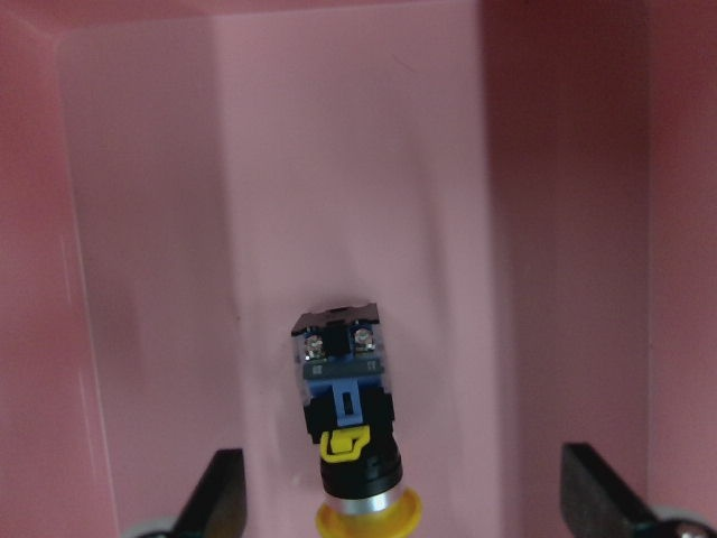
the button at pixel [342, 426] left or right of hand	left
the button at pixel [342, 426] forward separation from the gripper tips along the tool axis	0.6 centimeters
